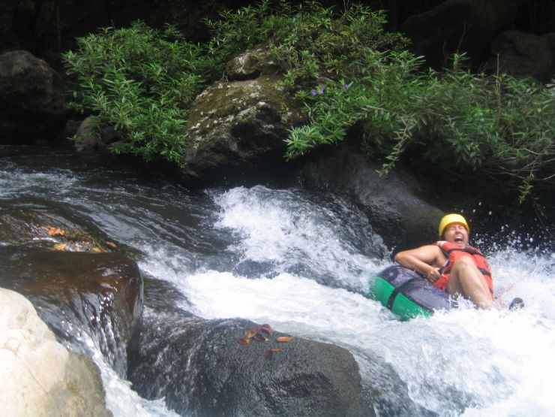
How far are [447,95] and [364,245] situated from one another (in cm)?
175

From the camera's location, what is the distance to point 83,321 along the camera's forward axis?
2.86 metres

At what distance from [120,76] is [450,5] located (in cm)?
538

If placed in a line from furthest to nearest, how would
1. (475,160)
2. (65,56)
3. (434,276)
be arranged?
(65,56), (475,160), (434,276)

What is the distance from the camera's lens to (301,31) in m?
7.04

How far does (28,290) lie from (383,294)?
2681 mm

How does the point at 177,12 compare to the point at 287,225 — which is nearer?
the point at 287,225

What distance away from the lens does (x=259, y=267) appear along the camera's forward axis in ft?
15.9

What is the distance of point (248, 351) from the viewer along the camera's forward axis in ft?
9.87

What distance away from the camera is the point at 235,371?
2914 millimetres

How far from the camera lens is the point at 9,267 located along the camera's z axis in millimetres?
3184

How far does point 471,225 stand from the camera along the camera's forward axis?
19.8 ft

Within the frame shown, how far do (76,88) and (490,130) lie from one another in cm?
581

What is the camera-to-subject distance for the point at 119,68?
6.93 m

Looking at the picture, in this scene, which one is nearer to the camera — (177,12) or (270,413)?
(270,413)

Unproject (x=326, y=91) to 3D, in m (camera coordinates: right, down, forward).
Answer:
(0.56, -1.34, 6.44)

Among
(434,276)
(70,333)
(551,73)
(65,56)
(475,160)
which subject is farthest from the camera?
(551,73)

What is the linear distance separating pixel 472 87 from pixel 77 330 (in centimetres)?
476

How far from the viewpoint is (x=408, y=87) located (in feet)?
19.6

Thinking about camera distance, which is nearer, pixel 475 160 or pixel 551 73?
pixel 475 160

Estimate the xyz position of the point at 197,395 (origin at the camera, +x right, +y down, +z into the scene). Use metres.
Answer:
(-0.41, 0.97, 2.92)

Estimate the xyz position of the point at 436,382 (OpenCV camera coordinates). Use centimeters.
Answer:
(93, 102, 330)

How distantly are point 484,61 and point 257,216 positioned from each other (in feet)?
18.5
